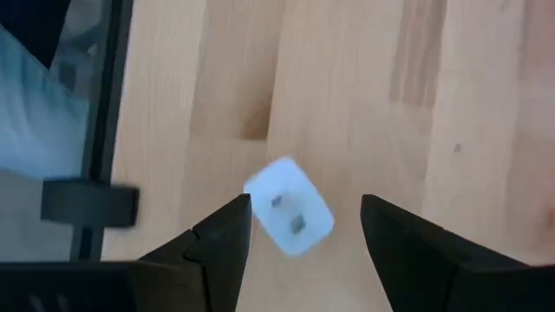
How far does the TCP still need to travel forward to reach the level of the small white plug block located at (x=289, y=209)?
1.7 inches
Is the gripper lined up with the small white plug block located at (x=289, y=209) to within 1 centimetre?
No
